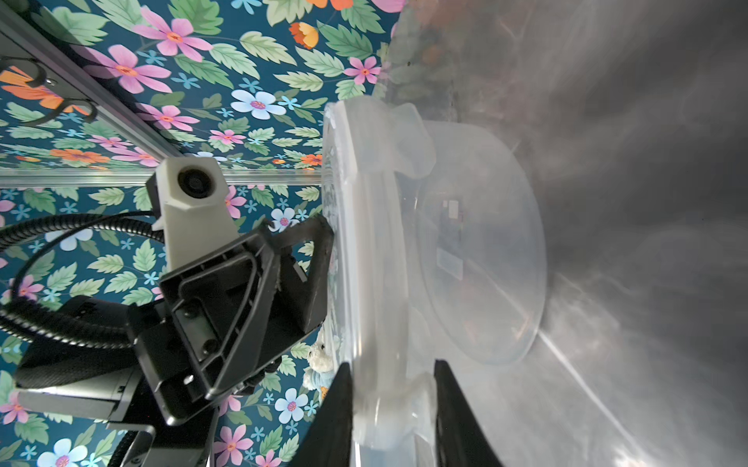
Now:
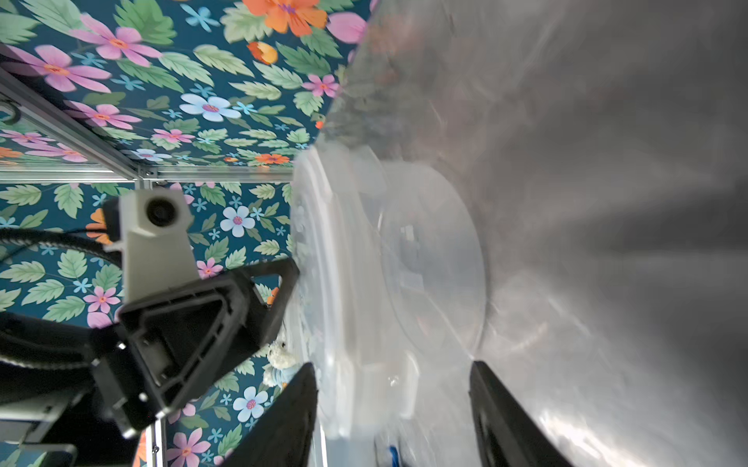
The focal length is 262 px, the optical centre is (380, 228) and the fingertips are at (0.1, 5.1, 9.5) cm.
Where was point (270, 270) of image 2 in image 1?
[301, 233]
